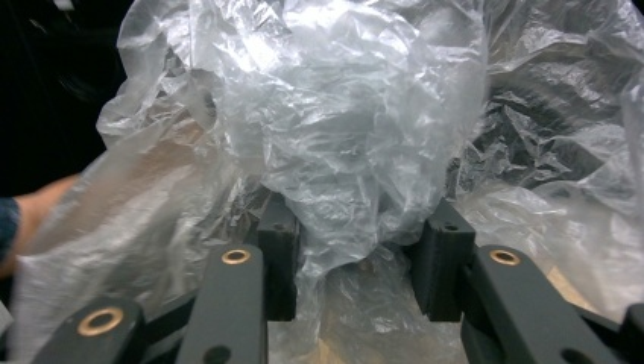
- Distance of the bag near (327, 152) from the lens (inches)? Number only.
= 3.5
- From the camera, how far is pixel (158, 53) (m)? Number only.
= 0.160
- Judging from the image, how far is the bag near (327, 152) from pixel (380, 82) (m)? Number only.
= 0.023
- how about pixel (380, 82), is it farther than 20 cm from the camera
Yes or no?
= no
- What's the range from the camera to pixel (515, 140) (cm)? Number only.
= 16.1
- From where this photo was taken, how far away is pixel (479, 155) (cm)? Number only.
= 15.7
